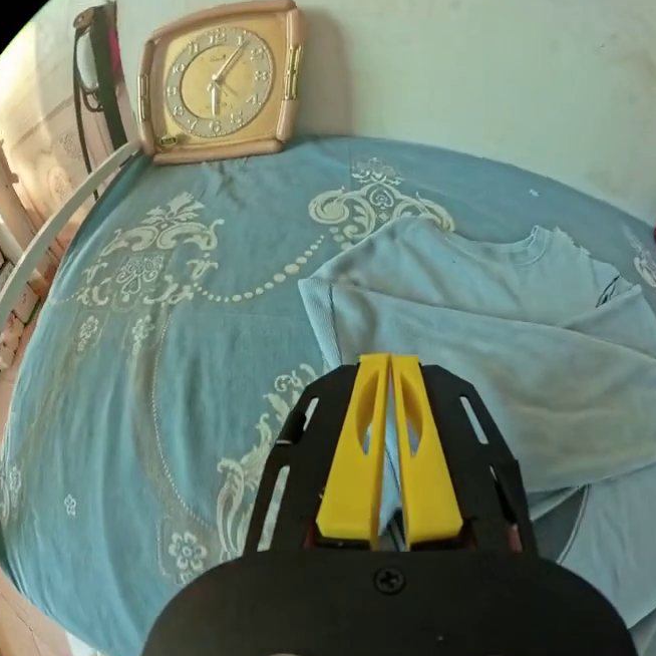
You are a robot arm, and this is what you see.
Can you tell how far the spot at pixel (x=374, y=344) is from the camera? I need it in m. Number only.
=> 0.362
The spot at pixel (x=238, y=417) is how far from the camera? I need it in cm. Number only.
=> 31.7
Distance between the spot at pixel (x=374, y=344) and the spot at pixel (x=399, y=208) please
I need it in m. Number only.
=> 0.321
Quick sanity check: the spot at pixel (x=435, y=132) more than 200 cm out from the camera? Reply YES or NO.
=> NO
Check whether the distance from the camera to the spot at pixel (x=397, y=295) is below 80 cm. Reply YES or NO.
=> YES
